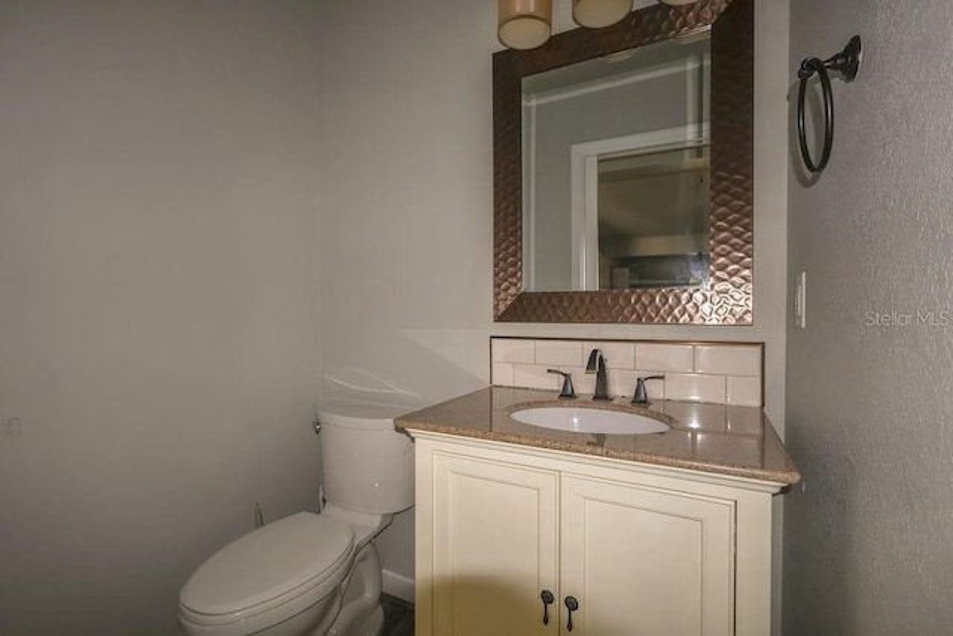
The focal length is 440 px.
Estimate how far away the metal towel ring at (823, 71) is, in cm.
71.1
